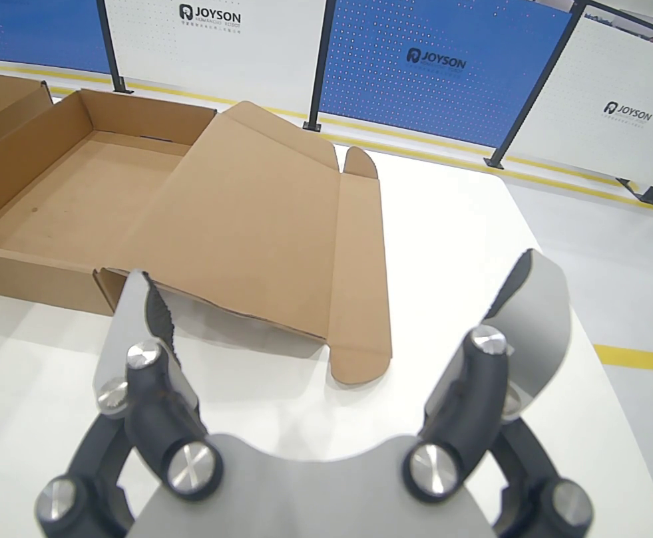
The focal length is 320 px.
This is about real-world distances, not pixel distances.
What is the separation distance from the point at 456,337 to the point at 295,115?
245.9 cm

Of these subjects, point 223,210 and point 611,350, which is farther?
point 611,350

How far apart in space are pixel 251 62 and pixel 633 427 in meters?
2.858

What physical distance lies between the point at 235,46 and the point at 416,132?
1470 millimetres

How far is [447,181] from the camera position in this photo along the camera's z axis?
1.832ft

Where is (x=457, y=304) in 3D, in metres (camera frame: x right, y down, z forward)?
(0.154, 0.041, 0.378)

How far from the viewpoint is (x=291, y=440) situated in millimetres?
255

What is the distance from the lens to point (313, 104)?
7.602 ft

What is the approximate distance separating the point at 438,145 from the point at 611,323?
1.700 metres

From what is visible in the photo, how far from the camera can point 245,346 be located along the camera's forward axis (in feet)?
0.979

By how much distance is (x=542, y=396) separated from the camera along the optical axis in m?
0.317

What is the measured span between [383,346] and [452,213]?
278 mm

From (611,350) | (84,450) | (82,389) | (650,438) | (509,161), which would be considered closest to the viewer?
(84,450)

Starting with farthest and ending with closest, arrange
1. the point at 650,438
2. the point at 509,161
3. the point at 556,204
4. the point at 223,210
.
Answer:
the point at 509,161 → the point at 556,204 → the point at 650,438 → the point at 223,210

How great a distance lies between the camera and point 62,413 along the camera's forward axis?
23.4 centimetres

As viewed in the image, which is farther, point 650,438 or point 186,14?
point 186,14

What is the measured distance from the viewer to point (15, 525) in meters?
0.186

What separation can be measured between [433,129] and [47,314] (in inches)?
104.05

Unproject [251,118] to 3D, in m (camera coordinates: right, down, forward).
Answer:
(-0.114, -0.230, 0.470)

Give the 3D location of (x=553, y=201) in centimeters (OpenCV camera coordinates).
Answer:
(161.4, -47.5, 223.1)

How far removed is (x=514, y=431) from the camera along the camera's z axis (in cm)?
8.1

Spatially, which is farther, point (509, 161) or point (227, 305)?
point (509, 161)

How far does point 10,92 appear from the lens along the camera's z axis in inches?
16.79
